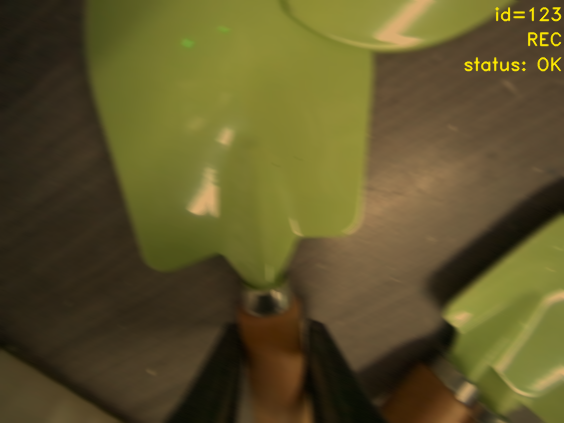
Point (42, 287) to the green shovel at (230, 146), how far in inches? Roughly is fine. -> Estimated: 3 in.
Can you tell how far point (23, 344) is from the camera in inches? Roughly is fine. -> I'd estimate 4 in.
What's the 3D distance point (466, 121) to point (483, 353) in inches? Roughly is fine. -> Estimated: 3 in.
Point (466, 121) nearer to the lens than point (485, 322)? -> Yes
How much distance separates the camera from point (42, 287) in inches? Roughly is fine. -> Around 3 in.
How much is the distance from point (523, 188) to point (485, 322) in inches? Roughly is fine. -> approx 2 in
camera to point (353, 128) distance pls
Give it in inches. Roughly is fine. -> That's 3 in.
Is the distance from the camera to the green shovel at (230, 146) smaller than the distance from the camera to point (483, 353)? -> Yes
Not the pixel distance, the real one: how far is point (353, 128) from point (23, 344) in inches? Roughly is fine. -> ~6 in
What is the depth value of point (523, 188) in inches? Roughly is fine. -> Roughly 3 in from the viewpoint.
